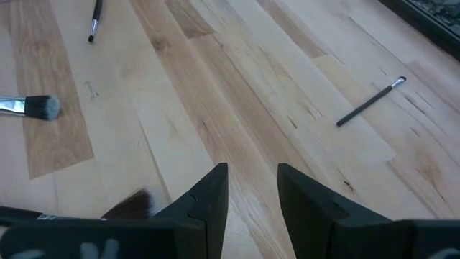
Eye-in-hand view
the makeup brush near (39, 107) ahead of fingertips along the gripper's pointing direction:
0.095 meters
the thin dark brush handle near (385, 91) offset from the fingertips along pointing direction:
0.186 meters
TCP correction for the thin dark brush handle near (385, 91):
right by 0.178 meters, then up by 0.002 meters
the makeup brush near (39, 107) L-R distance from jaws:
left by 0.174 meters
